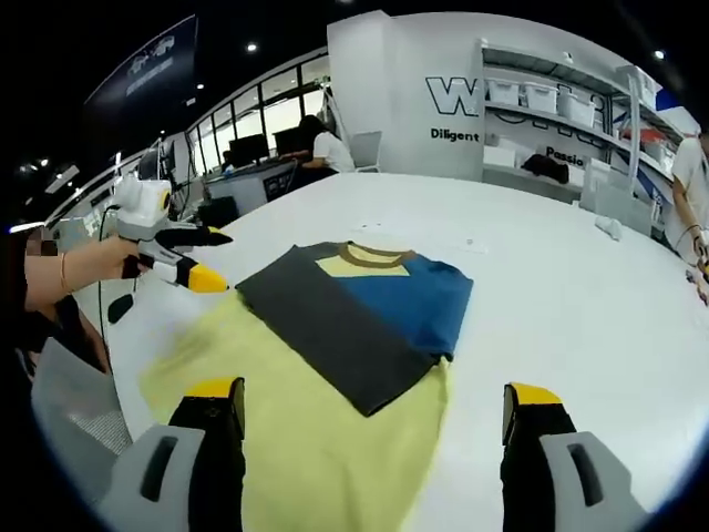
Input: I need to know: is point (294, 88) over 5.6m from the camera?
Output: No.
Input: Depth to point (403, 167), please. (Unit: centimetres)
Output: 246.8cm.
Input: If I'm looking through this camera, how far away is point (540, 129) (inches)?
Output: 60.8in.
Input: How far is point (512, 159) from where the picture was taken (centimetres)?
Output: 147.1cm.
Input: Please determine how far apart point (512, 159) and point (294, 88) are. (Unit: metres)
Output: 3.460m.
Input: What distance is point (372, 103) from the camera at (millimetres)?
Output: 2047mm.
